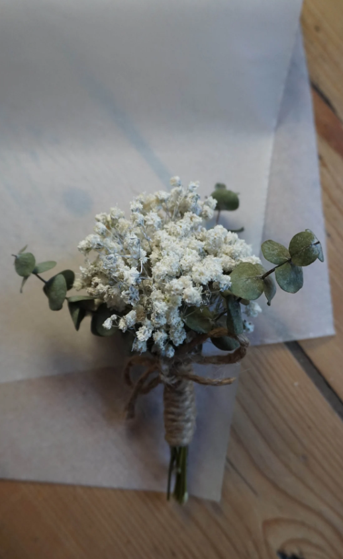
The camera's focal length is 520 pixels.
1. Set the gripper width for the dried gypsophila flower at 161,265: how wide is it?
6.1 centimeters.
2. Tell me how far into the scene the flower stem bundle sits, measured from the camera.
16.2 centimeters.
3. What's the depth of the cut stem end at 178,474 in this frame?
21.3 centimeters.
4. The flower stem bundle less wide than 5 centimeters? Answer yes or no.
No.
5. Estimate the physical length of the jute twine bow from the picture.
5.5 centimeters.
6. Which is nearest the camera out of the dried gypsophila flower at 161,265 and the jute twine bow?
The dried gypsophila flower.
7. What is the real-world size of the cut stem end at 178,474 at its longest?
2.4 centimeters.
